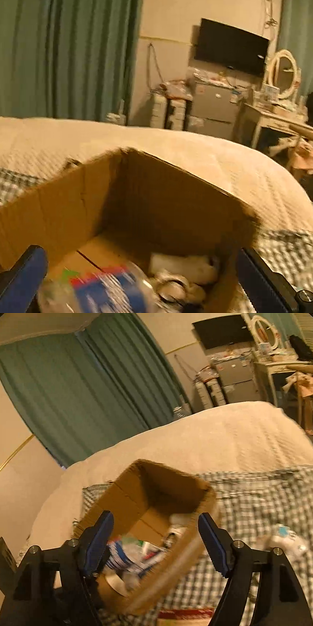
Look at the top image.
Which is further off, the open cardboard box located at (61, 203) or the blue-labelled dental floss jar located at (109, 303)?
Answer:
The open cardboard box
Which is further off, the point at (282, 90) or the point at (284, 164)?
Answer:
The point at (282, 90)
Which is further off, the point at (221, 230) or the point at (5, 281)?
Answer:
The point at (221, 230)
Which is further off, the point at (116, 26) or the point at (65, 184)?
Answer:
The point at (116, 26)
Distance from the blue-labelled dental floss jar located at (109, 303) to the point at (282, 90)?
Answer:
2.542 metres
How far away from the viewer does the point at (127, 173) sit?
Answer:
0.349 metres
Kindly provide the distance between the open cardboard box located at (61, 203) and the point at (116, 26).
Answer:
2.179 metres
